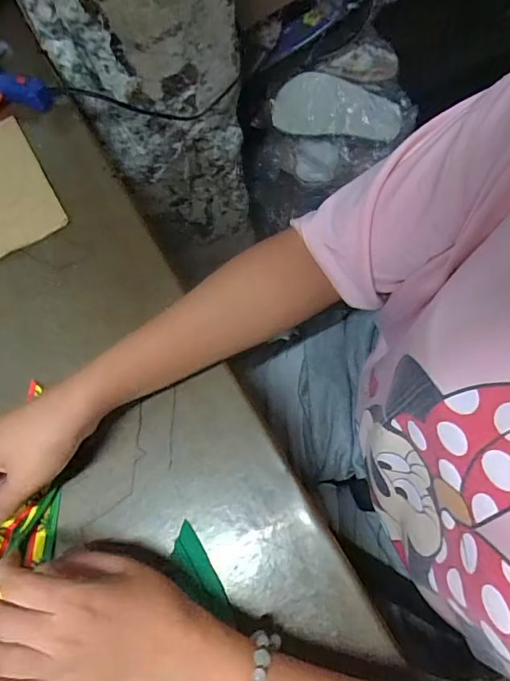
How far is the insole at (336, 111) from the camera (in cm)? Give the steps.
Edges: (272, 101), (402, 113)
Physical span ~ 21.3 cm
Apparent span = sqrt((402 - 272)**2 + (113 - 101)**2) = 131 px
Focal length ~ 450 px
Depth = focal length * physical span / apparent span = 450 * 21.3 / 131 = 73.2 cm
